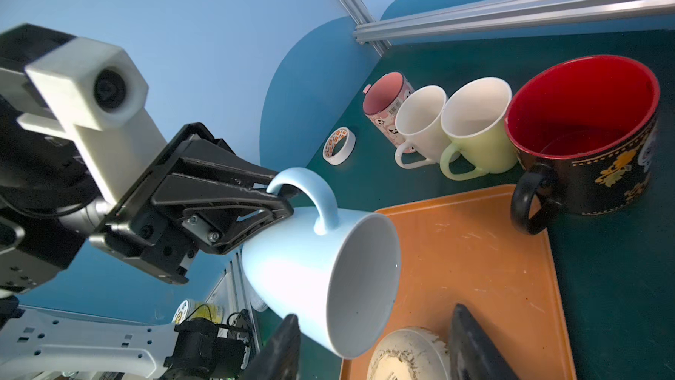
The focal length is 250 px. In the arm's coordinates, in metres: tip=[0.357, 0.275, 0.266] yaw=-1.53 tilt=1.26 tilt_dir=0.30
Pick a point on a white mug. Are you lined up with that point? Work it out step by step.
White mug: pixel (320, 262)
Spot straight below the gripper: (519, 373)
Offset right in the image ≈ -0.032 m
Offset up in the image ≈ 0.033 m
Image right, in the arm's axes = (cos(yaw), sin(yaw)) = (cos(-1.53), sin(-1.53)) = (0.041, -0.999)
Image up, in the arm's axes = (-sin(yaw), cos(yaw)) = (0.999, 0.041)
Move = offset right · image right + offset up · image up = -0.032 · (0.041, -0.999) + 0.033 · (0.999, 0.041) = (0.032, 0.033) m
Goal = tip + move = (0.357, 0.275) + (0.032, 0.033) = (0.389, 0.308) m
Length of the move = √(0.032² + 0.033²) = 0.046 m
Lined up (within 0.02 m)? 0.046 ≥ 0.02, so no
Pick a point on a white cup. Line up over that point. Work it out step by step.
White cup: pixel (421, 108)
Spot straight below the gripper: (519, 373)
Offset right in the image ≈ -0.004 m
Offset up in the image ≈ 0.306 m
Image right, in the arm's axes = (cos(yaw), sin(yaw)) = (cos(-1.53), sin(-1.53)) = (0.041, -0.999)
Image up, in the arm's axes = (-sin(yaw), cos(yaw)) = (0.999, 0.041)
Move = offset right · image right + offset up · image up = -0.004 · (0.041, -0.999) + 0.306 · (0.999, 0.041) = (0.306, 0.017) m
Goal = tip + move = (0.357, 0.275) + (0.306, 0.017) = (0.663, 0.292) m
Length of the move = √(0.306² + 0.017²) = 0.306 m
Lined up already (within 0.02 m)? 0.306 ≥ 0.02, so no
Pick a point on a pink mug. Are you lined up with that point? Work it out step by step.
Pink mug: pixel (386, 95)
Spot straight below the gripper: (519, 373)
Offset right in the image ≈ -0.047 m
Offset up in the image ≈ 0.346 m
Image right, in the arm's axes = (cos(yaw), sin(yaw)) = (cos(-1.53), sin(-1.53)) = (0.041, -0.999)
Image up, in the arm's axes = (-sin(yaw), cos(yaw)) = (0.999, 0.041)
Move = offset right · image right + offset up · image up = -0.047 · (0.041, -0.999) + 0.346 · (0.999, 0.041) = (0.344, 0.061) m
Goal = tip + move = (0.357, 0.275) + (0.344, 0.061) = (0.701, 0.336) m
Length of the move = √(0.344² + 0.061²) = 0.349 m
Lined up (within 0.02 m)? 0.349 ≥ 0.02, so no
